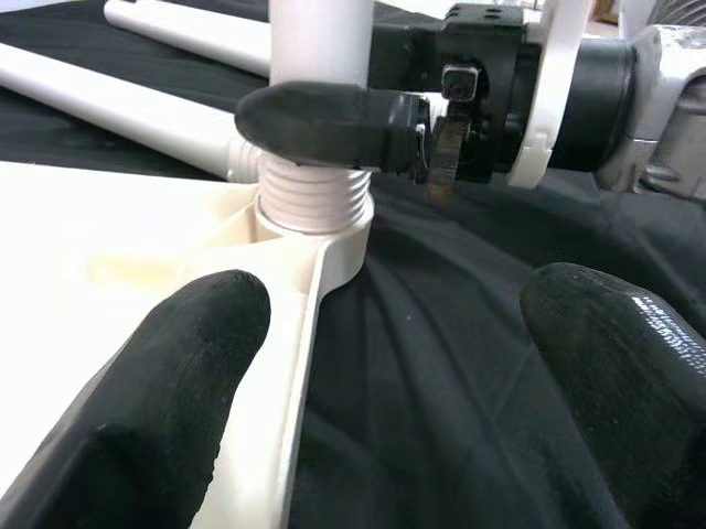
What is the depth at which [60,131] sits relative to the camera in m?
0.327

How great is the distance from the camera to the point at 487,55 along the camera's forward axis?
14.1cm

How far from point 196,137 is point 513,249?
0.200 meters

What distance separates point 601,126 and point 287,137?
0.108m

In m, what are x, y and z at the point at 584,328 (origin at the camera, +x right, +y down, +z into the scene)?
(0.039, 0.011, 0.078)

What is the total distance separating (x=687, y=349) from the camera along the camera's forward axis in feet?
0.205

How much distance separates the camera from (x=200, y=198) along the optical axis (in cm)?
22.4

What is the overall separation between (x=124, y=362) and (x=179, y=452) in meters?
0.015

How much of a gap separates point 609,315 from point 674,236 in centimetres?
26.3

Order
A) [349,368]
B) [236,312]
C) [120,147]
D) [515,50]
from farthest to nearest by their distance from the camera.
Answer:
1. [120,147]
2. [349,368]
3. [515,50]
4. [236,312]

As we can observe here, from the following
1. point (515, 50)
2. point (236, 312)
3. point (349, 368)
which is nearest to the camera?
point (236, 312)

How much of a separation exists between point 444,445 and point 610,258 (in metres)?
0.165

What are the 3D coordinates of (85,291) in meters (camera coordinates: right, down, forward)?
(-0.125, 0.012, 0.203)

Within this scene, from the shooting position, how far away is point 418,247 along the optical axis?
26.5 cm

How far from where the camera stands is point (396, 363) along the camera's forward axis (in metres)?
0.203

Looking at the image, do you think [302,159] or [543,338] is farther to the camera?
[302,159]

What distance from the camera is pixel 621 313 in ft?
0.235

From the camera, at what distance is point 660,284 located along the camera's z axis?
0.248 metres

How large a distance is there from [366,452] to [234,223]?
0.122 meters

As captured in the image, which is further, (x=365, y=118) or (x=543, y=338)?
(x=365, y=118)

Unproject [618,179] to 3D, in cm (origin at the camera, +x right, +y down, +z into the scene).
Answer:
(9.5, -3.2, 16.3)

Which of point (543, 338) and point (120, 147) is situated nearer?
point (543, 338)

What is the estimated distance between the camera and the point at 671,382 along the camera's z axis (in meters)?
0.060
